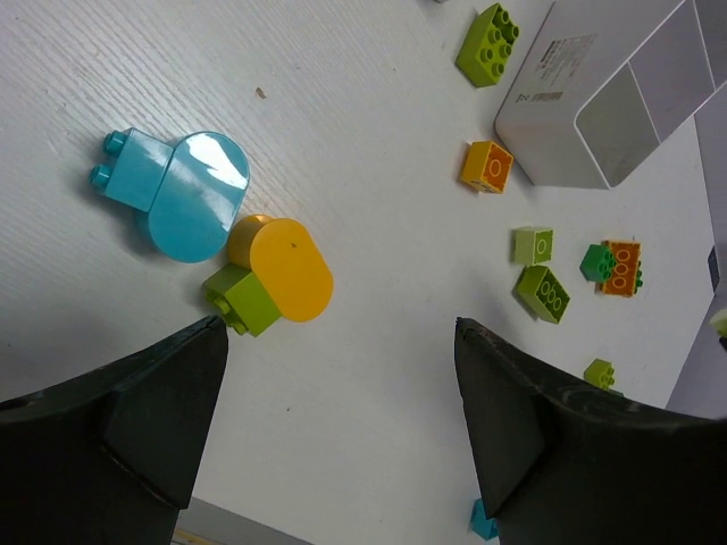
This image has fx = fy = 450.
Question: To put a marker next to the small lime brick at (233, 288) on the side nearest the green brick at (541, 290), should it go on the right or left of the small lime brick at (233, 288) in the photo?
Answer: right

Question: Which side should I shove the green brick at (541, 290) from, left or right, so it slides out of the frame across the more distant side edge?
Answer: right

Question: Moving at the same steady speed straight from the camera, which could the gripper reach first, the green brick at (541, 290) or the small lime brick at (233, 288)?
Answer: the small lime brick

